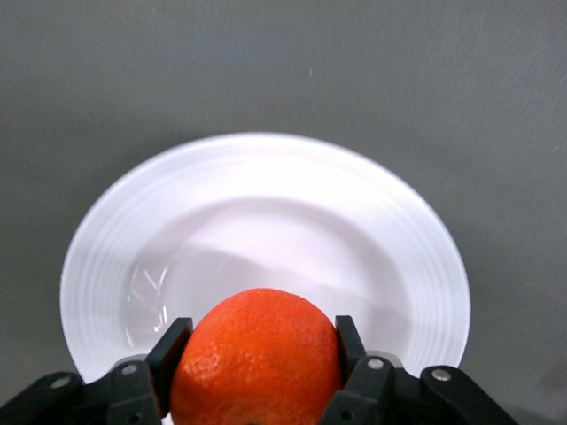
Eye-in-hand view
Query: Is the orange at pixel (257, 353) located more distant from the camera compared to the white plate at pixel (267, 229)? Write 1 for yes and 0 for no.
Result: 0
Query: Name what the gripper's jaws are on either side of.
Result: An orange
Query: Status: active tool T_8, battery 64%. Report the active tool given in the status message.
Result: T_8
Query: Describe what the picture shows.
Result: A black gripper holds an orange over a white plate on a plain grey surface.
